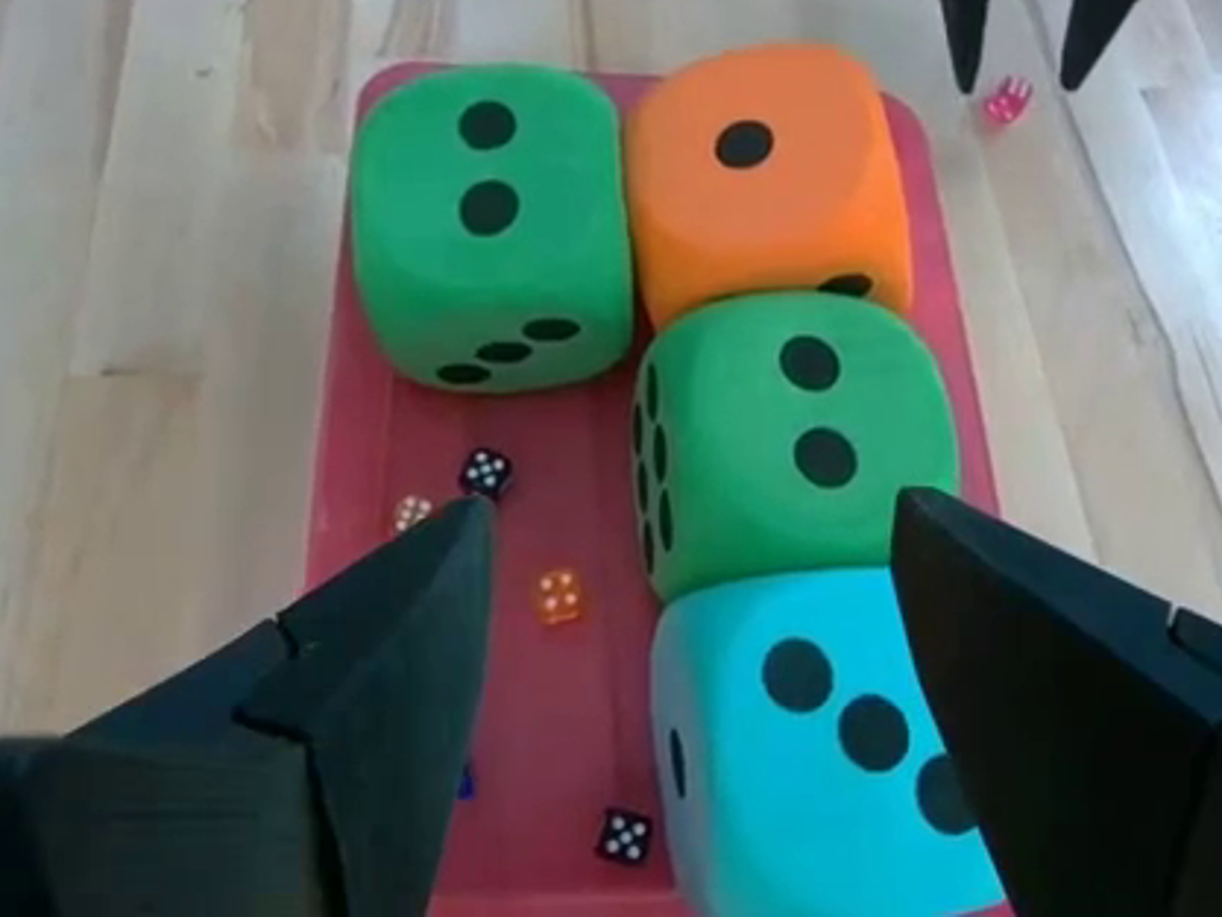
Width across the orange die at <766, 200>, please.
7.8 cm
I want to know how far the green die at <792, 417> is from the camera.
25.2 cm
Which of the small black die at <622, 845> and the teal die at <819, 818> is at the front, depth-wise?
the teal die
